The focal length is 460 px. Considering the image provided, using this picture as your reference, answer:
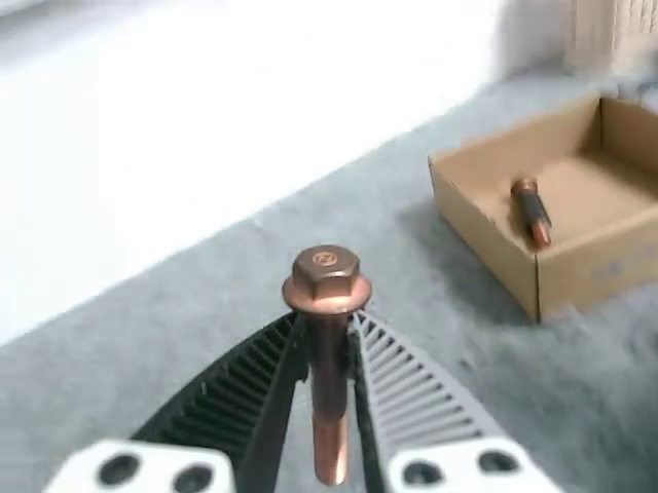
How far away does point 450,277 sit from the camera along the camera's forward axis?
339mm

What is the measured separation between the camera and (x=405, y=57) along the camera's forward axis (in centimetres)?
51.5

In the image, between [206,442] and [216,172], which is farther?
[216,172]

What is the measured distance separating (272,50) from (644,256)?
35.2 cm

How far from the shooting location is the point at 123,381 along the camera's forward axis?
348mm

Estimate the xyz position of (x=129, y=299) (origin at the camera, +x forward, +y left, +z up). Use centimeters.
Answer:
(43.5, 18.7, -4.9)

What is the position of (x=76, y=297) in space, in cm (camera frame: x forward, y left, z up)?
(44.7, 24.3, -4.8)

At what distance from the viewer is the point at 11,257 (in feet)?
1.338

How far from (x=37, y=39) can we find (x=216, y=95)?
0.144 metres

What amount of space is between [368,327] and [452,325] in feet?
0.660

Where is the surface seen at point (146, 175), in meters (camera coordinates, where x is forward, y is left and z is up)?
(0.435, 0.171, 0.068)

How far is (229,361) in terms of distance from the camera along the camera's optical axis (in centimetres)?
10.5

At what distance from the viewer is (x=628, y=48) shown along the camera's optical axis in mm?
513

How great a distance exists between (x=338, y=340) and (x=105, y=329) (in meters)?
0.352

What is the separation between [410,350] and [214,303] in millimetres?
312

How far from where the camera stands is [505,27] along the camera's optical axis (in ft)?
1.846

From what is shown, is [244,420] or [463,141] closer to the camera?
[244,420]

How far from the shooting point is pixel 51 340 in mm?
417

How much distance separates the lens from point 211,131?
0.447 metres

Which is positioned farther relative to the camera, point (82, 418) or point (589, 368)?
point (82, 418)

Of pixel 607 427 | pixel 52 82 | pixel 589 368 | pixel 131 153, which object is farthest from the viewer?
pixel 131 153

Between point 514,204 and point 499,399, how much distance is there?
184 millimetres

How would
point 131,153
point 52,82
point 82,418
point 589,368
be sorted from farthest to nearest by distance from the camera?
point 131,153
point 52,82
point 82,418
point 589,368
